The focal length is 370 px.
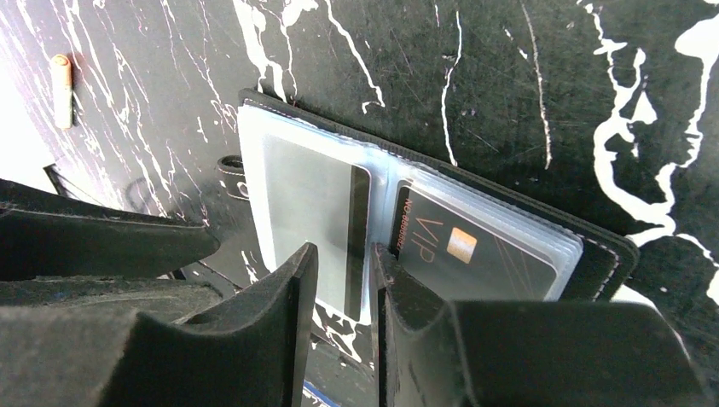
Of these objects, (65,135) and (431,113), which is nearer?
(431,113)

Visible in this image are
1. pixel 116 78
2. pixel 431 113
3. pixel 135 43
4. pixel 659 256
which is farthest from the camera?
pixel 116 78

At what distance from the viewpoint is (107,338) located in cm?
3.2

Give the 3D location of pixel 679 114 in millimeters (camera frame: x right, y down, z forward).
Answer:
(68, -19, 77)

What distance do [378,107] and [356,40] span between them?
0.88 inches

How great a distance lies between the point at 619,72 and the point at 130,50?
0.26m

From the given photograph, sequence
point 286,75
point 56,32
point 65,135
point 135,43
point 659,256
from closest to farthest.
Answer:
point 659,256
point 286,75
point 135,43
point 56,32
point 65,135

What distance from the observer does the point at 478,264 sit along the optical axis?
4.66 inches

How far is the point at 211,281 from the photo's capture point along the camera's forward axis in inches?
13.31

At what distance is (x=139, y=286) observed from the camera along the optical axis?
0.13 meters

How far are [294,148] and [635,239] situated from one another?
11.7 cm

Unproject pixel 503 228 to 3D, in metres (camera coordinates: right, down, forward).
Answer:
(0.042, 0.007, 0.108)

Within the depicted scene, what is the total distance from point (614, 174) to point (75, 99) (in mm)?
430

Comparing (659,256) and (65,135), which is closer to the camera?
(659,256)

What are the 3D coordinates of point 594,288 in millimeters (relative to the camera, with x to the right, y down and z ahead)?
(64, 23, 100)

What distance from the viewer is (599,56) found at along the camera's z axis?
0.08m

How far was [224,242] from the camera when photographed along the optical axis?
0.892 ft

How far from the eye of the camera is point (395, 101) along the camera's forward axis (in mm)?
122

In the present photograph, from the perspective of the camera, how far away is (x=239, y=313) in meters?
0.08

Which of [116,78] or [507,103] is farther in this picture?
[116,78]

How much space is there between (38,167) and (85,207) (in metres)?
0.63

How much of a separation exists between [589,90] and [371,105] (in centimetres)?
6.6

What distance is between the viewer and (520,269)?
4.30 inches
